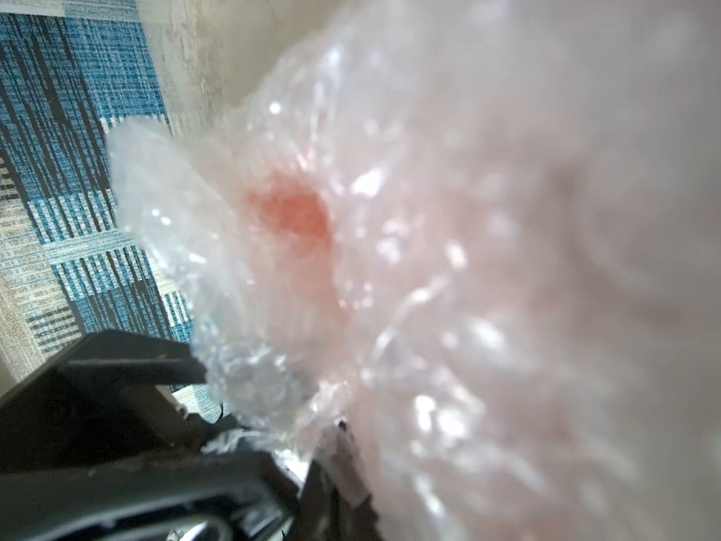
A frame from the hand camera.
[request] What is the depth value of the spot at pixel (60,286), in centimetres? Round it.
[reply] ~51 centimetres.
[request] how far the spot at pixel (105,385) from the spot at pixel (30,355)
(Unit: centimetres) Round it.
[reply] ~66 centimetres.
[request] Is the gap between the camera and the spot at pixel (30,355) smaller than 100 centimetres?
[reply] Yes.
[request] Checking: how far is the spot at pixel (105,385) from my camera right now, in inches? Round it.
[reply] ~4 inches.
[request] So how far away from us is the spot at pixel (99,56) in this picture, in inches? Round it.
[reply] ~19 inches.
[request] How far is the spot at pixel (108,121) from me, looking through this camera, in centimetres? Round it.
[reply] ~51 centimetres.
